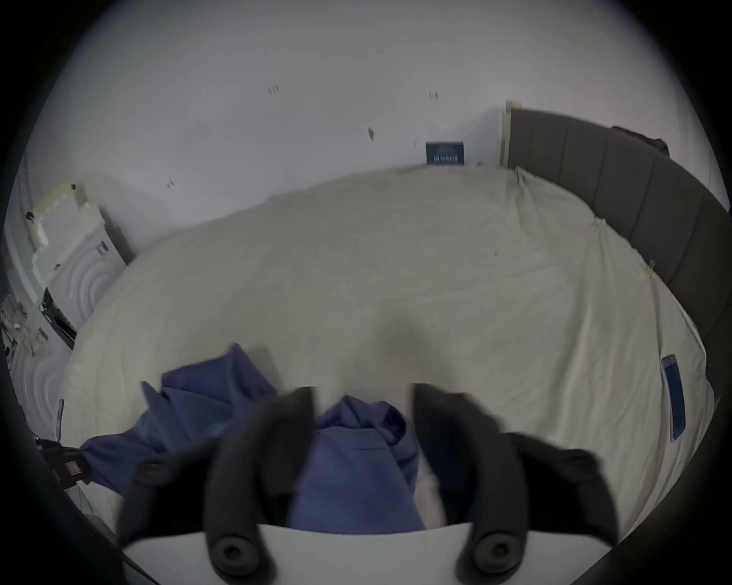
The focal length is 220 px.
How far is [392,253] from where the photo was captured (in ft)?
1.173

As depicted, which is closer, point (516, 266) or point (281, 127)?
point (516, 266)

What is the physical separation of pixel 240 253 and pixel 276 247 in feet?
0.340

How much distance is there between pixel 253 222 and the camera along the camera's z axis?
0.604m

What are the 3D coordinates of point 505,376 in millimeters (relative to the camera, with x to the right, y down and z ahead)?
(149, 89, 190)

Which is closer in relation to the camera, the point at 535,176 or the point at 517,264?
the point at 517,264

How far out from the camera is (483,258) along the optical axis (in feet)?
1.032

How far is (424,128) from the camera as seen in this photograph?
68.9 centimetres

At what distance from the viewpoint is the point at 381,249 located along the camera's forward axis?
369 mm

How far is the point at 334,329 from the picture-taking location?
0.873ft

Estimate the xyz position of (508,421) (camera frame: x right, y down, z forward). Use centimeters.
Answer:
(14.0, 12.6, 15.8)

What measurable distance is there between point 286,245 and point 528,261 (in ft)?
1.523

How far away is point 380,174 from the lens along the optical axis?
727 millimetres

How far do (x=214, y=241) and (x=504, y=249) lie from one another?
0.762 meters

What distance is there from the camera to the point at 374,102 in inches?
24.00

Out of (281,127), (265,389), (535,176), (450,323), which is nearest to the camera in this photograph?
(265,389)

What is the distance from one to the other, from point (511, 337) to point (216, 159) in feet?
3.675

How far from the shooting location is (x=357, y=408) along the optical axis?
181mm

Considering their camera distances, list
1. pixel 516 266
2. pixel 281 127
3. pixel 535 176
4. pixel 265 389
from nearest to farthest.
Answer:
pixel 265 389 → pixel 516 266 → pixel 535 176 → pixel 281 127

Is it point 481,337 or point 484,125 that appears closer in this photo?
point 481,337

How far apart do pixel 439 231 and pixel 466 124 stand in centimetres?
71.4

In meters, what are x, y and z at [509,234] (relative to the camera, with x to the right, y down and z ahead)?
(0.274, -0.114, 0.349)

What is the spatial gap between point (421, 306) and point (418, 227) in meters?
0.197
